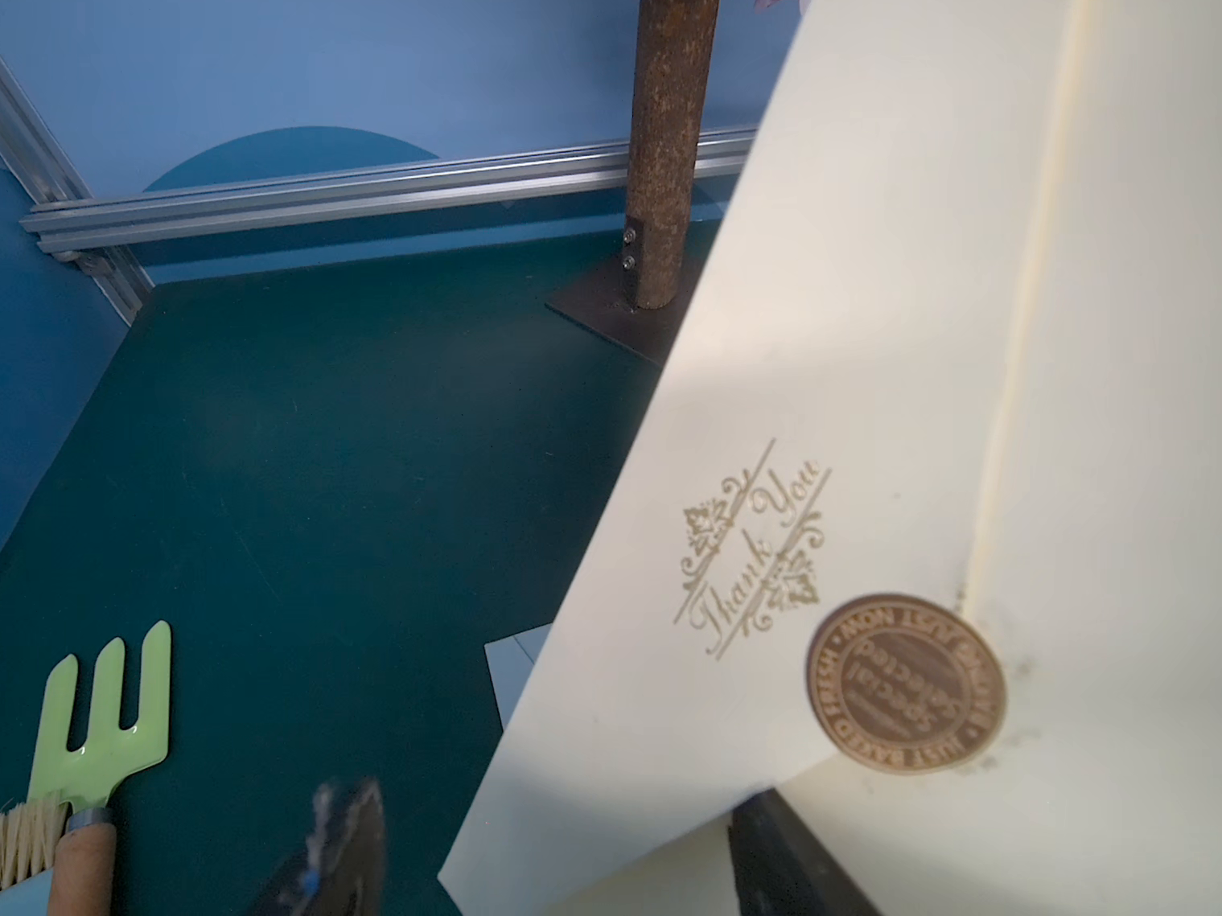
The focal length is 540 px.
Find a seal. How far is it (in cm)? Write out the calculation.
Position in the image: (905, 685)
Opposite edges: (899, 594), (913, 773)
Apparent size = √((913 - 899)² + (773 - 594)²) = 180 px
Actual size ≈ 2.3 cm
Depth = focal length × actual size / apparent size = 540 × 2.3 / 180 = 6.9 cm
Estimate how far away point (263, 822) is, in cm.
27.3
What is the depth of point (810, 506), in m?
0.07
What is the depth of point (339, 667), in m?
0.32
